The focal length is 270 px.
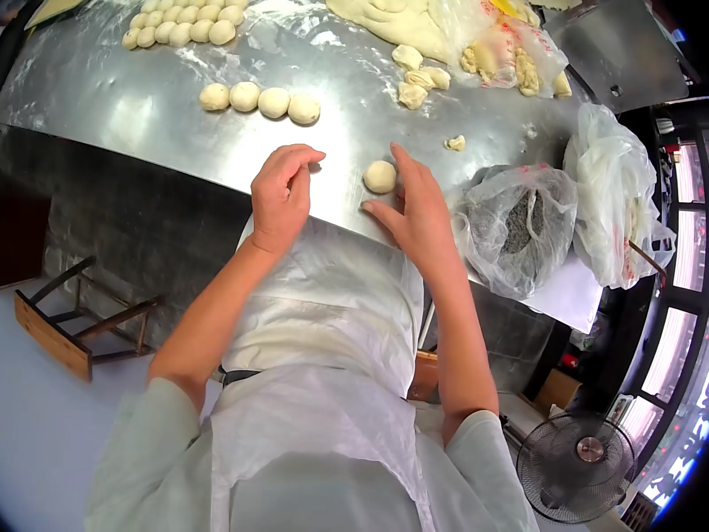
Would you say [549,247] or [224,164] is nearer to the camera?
[224,164]

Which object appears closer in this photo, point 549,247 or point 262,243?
point 262,243

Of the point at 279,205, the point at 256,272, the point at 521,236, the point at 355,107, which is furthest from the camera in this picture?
the point at 521,236

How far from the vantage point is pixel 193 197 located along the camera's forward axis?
105.1 centimetres

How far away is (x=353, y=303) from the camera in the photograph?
1.560 feet

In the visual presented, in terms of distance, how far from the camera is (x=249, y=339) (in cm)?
39.9

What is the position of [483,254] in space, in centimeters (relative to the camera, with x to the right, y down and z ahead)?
(20.4, -1.7, 39.9)

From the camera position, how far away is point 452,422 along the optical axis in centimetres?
34.0

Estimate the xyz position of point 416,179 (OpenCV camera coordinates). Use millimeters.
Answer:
(76, -104, 314)

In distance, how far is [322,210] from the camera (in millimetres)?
370

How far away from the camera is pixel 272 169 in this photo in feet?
0.917

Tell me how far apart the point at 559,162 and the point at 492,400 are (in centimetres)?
51.0

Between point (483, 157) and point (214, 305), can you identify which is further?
point (483, 157)

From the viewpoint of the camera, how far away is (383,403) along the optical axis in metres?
0.299

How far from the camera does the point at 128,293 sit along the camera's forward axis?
0.987 metres

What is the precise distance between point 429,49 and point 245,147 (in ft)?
1.159

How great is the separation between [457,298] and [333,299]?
0.226 meters

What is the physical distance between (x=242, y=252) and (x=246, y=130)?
17.8 cm

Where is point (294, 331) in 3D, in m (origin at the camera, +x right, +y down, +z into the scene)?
(-0.090, 0.101, 0.399)

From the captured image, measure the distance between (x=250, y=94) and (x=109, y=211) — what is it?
1306mm

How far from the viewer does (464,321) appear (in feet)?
1.031

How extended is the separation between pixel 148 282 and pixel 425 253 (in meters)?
1.338

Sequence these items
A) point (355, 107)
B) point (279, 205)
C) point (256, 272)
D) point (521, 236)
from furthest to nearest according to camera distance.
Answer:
point (521, 236) → point (355, 107) → point (256, 272) → point (279, 205)
